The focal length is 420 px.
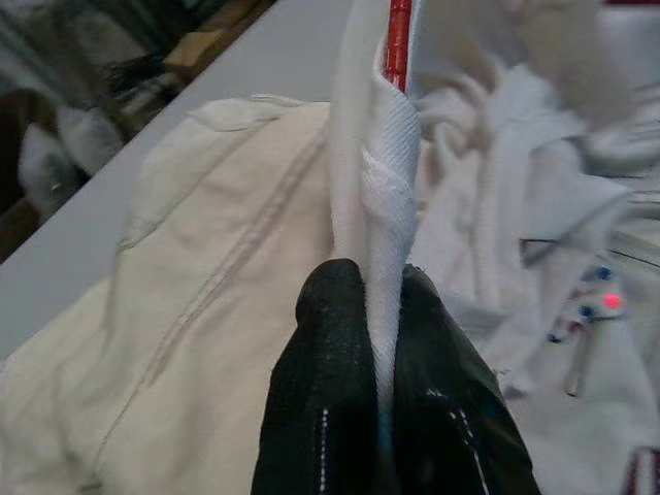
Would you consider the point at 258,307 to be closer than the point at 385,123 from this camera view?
No

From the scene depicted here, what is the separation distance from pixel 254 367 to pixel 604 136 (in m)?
0.23

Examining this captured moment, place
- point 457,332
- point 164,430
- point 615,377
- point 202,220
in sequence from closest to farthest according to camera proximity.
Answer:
point 457,332
point 615,377
point 164,430
point 202,220

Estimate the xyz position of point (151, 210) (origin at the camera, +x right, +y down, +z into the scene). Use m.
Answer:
(-0.127, -0.026, 0.294)

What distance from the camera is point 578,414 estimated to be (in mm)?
162

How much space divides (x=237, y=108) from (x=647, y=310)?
0.35 metres

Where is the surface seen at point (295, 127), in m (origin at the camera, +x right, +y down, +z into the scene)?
(-0.024, -0.084, 0.287)

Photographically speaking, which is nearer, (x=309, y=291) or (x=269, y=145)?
(x=309, y=291)

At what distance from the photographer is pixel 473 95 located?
0.22 metres

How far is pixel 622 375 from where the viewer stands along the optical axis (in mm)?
158

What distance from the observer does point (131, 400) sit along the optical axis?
211mm

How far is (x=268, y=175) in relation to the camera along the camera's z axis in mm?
267

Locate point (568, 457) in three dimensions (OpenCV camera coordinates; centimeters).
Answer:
(9.4, 8.2, 16.2)

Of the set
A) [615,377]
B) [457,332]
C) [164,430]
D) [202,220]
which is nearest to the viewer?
[457,332]

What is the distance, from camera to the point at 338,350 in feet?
0.21

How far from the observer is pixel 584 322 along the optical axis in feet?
0.54

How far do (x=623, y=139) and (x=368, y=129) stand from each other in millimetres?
220

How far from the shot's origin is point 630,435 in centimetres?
15.4

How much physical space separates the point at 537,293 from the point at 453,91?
121mm

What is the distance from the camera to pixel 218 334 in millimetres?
223

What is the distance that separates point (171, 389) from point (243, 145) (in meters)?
0.17

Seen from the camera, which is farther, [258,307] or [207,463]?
[258,307]

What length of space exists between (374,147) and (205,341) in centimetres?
18.0
